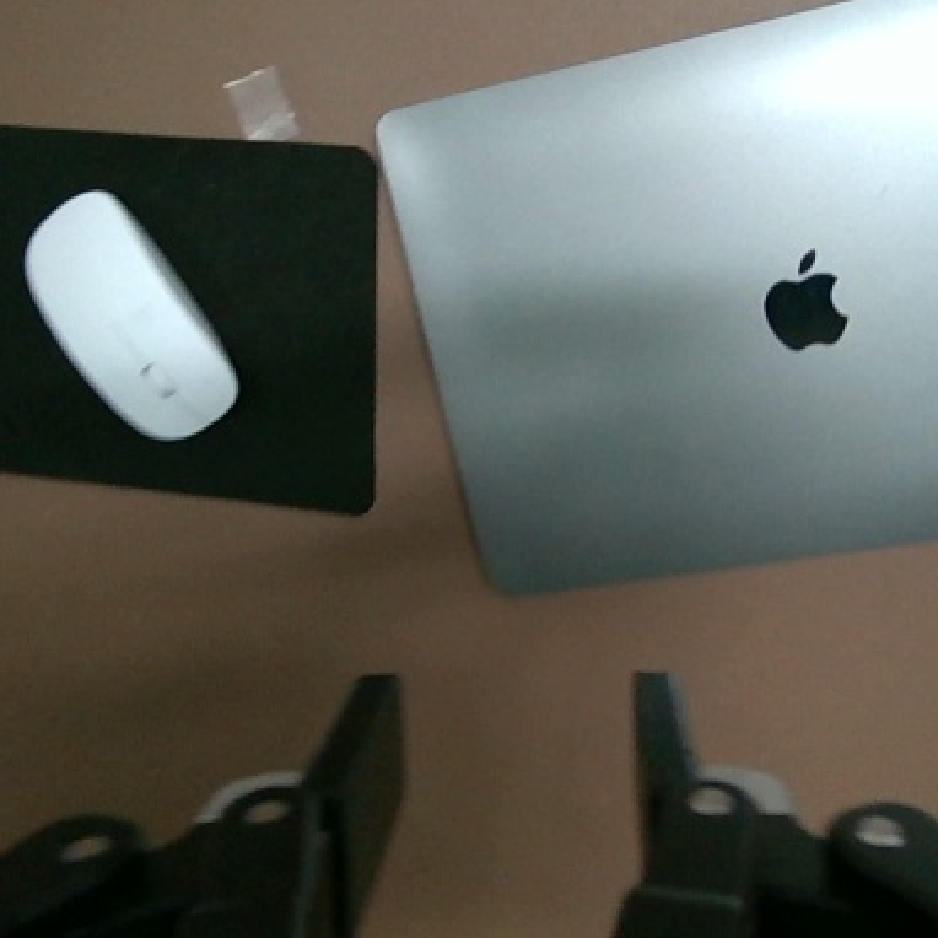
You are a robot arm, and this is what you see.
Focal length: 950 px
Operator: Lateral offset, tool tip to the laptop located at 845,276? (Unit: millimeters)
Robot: Estimate: 113 mm to the right.
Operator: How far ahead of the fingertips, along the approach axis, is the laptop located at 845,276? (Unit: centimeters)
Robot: 20.9 cm in the pointing direction.
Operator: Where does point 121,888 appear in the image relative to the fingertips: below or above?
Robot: In the image, point 121,888 is below the fingertips.
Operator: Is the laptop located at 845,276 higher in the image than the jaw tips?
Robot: Yes.
